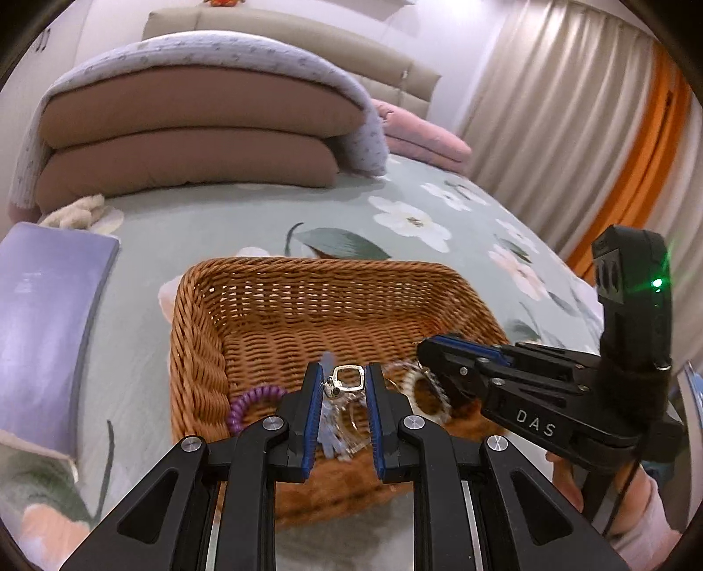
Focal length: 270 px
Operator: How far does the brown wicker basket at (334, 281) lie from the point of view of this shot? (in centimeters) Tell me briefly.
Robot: Somewhere near 24.5 cm.
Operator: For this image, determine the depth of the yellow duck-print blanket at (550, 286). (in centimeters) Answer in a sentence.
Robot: I'd need a view that shows the yellow duck-print blanket, and this one doesn't.
